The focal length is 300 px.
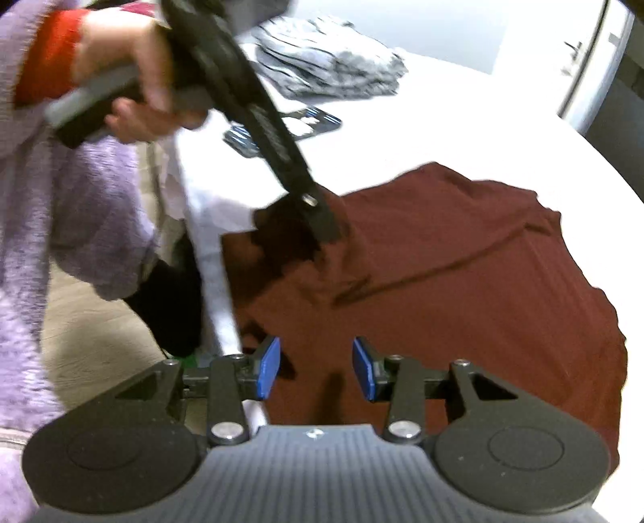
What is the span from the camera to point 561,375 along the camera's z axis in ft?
0.605

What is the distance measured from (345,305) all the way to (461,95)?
70.9 centimetres

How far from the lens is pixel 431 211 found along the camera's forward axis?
0.902 feet

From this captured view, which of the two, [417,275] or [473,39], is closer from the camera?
[417,275]

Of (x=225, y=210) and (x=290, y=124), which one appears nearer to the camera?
(x=225, y=210)

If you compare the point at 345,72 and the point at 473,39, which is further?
the point at 473,39

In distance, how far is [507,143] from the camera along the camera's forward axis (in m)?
0.463

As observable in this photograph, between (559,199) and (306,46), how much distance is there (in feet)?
1.624

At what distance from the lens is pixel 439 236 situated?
0.256 meters

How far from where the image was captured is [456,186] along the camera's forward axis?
0.304 meters

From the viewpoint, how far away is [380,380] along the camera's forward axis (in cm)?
9.4

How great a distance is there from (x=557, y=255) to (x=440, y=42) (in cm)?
207.5

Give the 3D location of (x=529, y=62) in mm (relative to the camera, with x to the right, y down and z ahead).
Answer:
(1622, -1627, 1427)

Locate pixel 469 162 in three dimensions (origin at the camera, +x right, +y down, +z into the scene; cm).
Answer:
(21.7, -16.0, 37.0)

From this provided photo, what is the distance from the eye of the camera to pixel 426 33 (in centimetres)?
141.3

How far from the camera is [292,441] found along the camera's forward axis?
0.178 feet

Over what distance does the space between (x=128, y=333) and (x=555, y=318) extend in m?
0.885

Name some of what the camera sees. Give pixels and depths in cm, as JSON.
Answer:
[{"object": "phone", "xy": [327, 120], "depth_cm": 37.1}, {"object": "garment", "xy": [463, 290], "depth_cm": 22.6}]
